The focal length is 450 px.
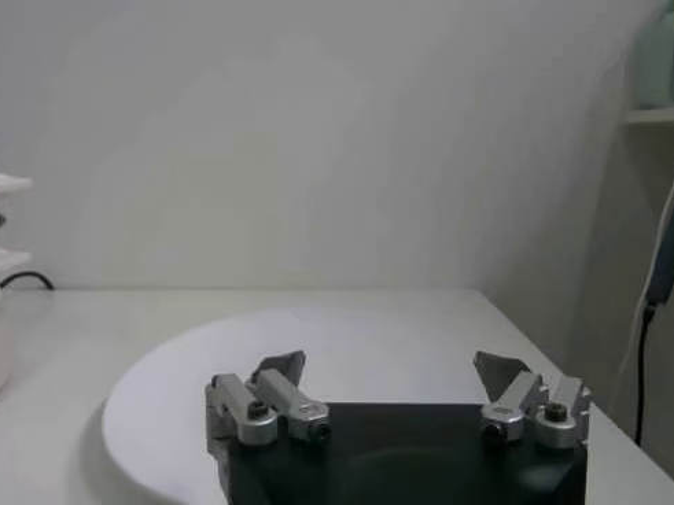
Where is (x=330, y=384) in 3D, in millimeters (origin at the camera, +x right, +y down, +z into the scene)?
(-6, 127, 433)

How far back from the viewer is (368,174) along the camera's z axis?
2.203 feet

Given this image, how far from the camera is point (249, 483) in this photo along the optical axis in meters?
0.129

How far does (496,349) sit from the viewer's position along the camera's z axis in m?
0.514

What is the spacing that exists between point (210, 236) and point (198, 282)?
0.242 ft

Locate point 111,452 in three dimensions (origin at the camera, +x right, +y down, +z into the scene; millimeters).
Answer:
(-145, 129, 299)

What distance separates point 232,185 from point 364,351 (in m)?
0.323

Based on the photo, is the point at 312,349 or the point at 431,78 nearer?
the point at 312,349

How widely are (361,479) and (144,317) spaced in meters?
0.535

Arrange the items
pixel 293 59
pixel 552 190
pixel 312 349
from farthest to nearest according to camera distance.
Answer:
pixel 552 190 → pixel 293 59 → pixel 312 349

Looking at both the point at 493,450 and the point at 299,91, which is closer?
the point at 493,450

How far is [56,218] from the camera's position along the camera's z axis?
667mm

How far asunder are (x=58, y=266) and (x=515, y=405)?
709 millimetres

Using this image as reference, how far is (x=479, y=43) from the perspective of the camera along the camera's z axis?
629 mm

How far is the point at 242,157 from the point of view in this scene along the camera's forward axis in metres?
0.654

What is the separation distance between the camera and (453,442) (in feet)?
0.467

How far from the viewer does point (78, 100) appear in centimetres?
63.1

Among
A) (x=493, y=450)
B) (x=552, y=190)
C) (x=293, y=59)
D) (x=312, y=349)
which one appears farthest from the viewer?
(x=552, y=190)

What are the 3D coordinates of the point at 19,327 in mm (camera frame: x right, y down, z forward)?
(-377, 89, 562)

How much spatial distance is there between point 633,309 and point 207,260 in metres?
0.738

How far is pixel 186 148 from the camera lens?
648 mm

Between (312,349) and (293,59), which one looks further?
(293,59)

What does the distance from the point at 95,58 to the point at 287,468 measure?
0.655m
